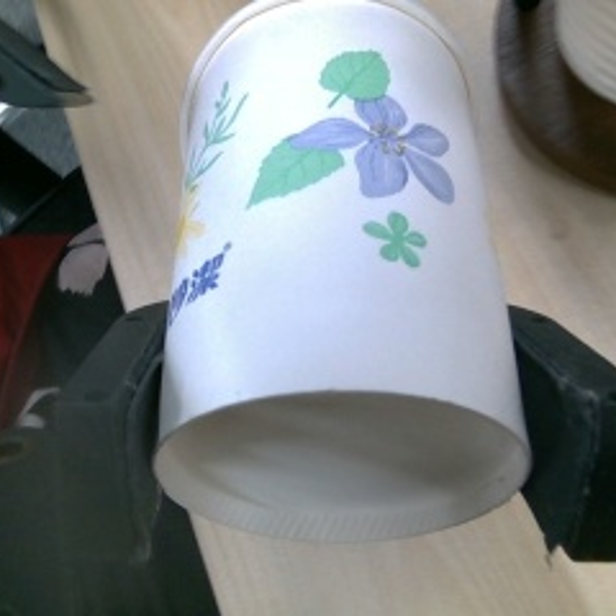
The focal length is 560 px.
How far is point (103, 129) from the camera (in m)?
0.250
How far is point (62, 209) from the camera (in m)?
0.451
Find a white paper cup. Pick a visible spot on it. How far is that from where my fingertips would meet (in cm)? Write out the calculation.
Where the fingertips would meet: pixel (322, 339), depth ≈ 11.2 cm
White paper cup: pixel (376, 316), depth ≈ 5.8 cm
Ahead = object depth - fingertip depth = 5.8 - 11.2 = -5.4 cm
Right of the fingertips ≈ 0.1 cm
Down from the fingertips ≈ -0.6 cm
Distance = √(ahead² + right² + down²) = √((-5.4)² + 0.1² + (-0.6)²) = 5.4 cm
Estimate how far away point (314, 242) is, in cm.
6.3
